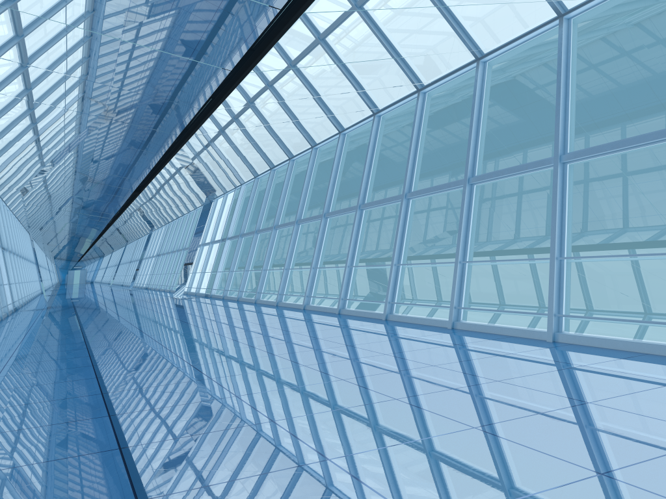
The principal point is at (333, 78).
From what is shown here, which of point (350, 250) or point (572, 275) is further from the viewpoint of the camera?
point (572, 275)

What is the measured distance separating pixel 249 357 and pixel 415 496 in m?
4.61

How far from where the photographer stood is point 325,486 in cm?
270

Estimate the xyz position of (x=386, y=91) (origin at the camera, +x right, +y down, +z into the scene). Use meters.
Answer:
(1.08, 0.27, 11.12)

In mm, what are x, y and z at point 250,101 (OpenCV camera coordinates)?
(-1379, 382, 9155)

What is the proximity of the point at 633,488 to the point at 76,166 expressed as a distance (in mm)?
15146

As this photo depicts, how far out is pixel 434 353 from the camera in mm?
6217

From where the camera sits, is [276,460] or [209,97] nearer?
[276,460]

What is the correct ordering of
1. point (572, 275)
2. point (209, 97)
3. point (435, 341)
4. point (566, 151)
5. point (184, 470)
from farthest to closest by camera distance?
1. point (572, 275)
2. point (209, 97)
3. point (566, 151)
4. point (435, 341)
5. point (184, 470)

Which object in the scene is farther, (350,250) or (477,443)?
(350,250)

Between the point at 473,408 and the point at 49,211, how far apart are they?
27027 mm

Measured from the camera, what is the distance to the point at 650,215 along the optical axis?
51642mm

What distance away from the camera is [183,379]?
5.54 metres

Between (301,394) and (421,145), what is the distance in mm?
40268

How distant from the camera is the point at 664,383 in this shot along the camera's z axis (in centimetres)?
432

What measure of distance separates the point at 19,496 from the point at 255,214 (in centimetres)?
3499

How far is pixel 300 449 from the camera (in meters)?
3.26

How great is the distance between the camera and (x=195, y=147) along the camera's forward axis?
484 inches

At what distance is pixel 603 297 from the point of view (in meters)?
47.8

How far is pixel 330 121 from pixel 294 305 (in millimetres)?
4919

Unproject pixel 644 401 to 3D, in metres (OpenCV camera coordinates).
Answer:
(2.18, 2.26, 3.85)

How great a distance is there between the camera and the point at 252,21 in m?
6.04

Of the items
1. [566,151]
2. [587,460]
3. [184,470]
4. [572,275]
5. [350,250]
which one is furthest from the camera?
[572,275]
